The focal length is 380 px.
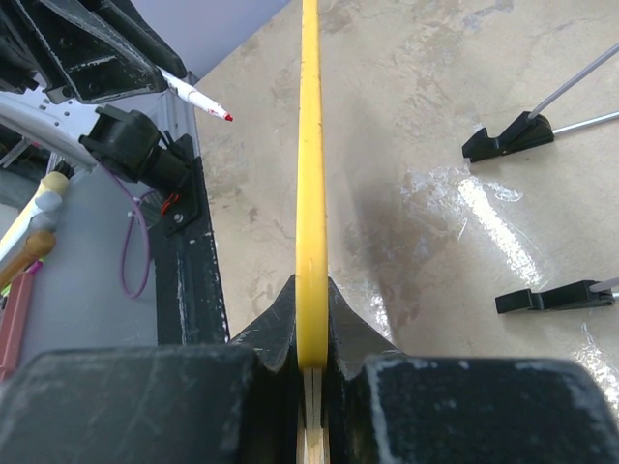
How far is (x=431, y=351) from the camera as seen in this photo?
31.8cm

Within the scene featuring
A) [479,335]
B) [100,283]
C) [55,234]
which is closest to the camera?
[479,335]

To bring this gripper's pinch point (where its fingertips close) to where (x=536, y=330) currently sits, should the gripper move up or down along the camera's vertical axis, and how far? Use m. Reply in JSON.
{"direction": "down", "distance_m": 0.052}

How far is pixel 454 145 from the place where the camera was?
387mm

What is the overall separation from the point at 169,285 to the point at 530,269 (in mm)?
442

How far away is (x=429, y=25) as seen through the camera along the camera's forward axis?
0.474 m

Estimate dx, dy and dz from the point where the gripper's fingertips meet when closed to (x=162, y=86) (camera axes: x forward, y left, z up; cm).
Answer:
(8.1, 9.3, 11.0)

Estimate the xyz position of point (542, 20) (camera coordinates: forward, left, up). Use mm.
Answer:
(392, -234, 227)

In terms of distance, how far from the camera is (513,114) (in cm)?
36.6

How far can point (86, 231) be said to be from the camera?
731mm

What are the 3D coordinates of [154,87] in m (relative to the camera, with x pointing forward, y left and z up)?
(0.233, 0.101, 0.093)

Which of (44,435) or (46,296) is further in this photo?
(46,296)

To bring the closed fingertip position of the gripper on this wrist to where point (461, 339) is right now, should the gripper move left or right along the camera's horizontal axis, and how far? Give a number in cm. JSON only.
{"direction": "right", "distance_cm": 12.0}

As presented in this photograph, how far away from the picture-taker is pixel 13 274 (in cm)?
77.2

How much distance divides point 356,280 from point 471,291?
0.111 metres

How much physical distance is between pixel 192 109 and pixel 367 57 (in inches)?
14.21

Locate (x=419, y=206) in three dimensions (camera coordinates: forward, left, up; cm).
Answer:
(38.0, -10.2, 3.2)

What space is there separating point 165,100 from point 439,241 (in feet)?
2.217

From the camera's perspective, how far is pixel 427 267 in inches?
13.77

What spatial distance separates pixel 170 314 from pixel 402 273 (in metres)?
0.318

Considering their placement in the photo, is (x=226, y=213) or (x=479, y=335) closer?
(x=479, y=335)

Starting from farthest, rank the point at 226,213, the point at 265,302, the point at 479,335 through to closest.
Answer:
the point at 226,213, the point at 265,302, the point at 479,335

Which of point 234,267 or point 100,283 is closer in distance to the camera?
point 234,267

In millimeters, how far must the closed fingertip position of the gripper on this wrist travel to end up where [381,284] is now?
229

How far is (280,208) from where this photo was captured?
1.582 feet

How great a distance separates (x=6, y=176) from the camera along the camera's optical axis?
137.7cm

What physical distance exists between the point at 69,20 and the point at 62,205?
29.69 inches
